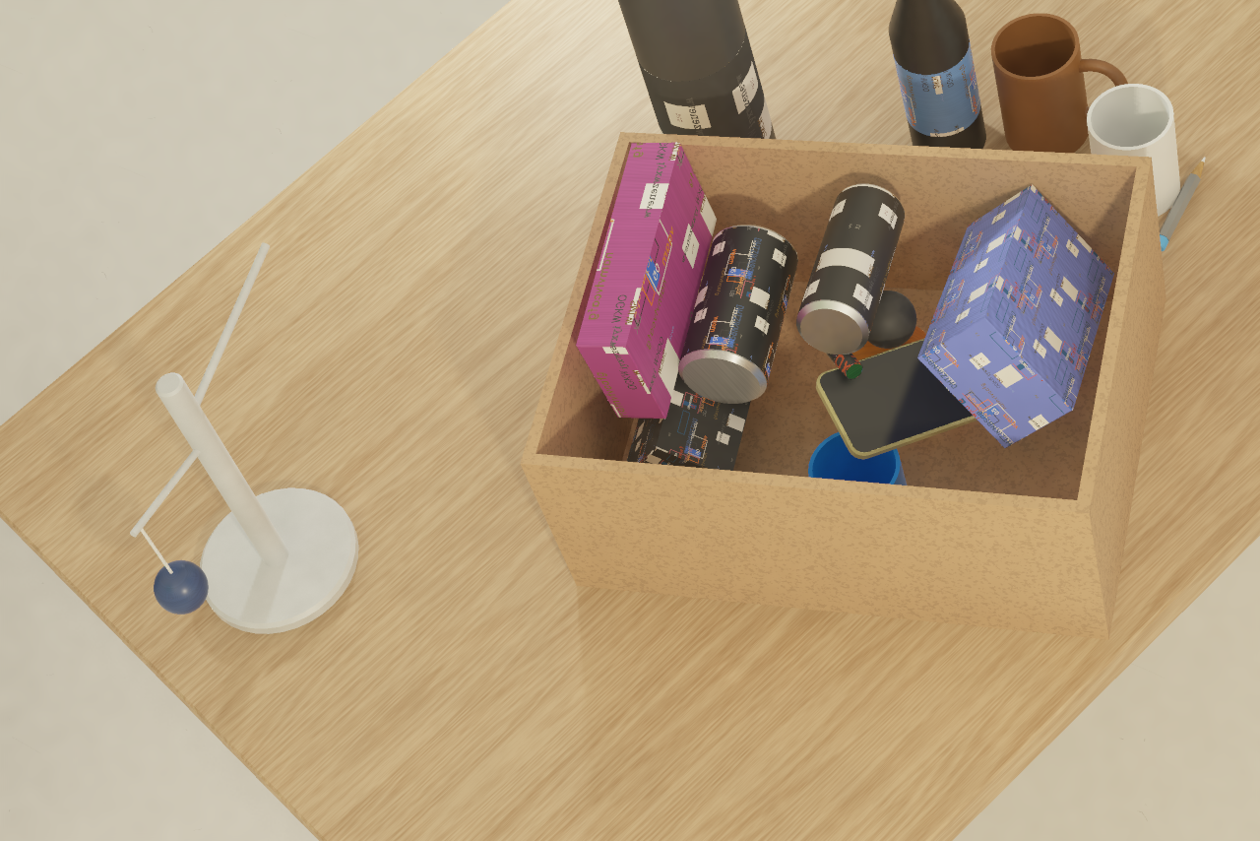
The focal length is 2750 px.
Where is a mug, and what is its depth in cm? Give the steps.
Location: (1043, 83)
Edge pixels: (993, 41), (1087, 129)
Size in the image = sqrt((1087 - 993)**2 + (129 - 41)**2) = 129 px
Real size ~ 10.4 cm
Depth = focal length * real size / size in the image = 2750 * 10.4 / 129 = 221.7 cm
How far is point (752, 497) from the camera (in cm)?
189.6
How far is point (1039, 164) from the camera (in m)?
1.984
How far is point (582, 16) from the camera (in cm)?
239.8
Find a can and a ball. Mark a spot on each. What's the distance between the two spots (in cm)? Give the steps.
Can: pixel (738, 314), depth ~ 199.5 cm
Ball: pixel (893, 321), depth ~ 200.3 cm
Difference in the image plane ~ 11.3 cm
Depth difference = 200.3 - 199.5 = 0.8 cm
Total distance = sqrt(difference in the image plane**2 + depth difference**2) = sqrt(11.3**2 + 0.8**2) = 11.3 cm
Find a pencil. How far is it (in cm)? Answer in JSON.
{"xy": [1180, 205], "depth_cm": 213.1}
